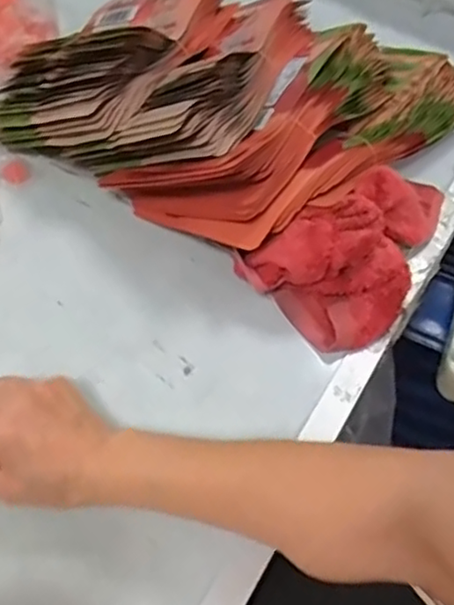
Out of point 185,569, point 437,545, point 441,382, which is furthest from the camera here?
point 441,382

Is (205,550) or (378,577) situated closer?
(378,577)

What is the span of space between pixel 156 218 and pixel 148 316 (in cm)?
9.8

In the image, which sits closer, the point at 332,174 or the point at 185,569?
the point at 185,569

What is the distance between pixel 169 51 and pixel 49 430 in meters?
0.378

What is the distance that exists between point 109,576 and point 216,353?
0.579 feet

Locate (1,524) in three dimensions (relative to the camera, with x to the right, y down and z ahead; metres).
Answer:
(-0.148, 0.145, 0.456)

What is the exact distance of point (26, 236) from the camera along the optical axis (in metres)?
0.592

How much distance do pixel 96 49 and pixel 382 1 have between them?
0.422 metres

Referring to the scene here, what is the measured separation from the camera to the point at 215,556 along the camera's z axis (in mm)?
446

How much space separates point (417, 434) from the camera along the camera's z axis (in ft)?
3.143

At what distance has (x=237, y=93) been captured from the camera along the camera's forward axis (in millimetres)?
565

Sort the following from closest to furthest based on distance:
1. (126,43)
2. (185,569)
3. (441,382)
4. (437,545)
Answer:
1. (437,545)
2. (185,569)
3. (126,43)
4. (441,382)

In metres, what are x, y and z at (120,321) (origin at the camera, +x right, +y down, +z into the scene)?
(-0.087, 0.015, 0.550)

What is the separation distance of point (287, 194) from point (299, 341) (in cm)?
12.0

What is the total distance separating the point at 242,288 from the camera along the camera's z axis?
57.1 centimetres

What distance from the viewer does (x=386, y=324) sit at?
0.545m

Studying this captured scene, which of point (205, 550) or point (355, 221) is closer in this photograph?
point (205, 550)

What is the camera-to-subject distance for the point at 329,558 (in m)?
0.389

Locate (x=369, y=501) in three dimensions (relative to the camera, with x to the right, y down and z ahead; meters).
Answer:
(0.079, 0.109, 0.377)

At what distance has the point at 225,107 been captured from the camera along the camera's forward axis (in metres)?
0.551

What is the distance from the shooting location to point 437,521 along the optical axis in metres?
0.351

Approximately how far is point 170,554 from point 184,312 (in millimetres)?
190
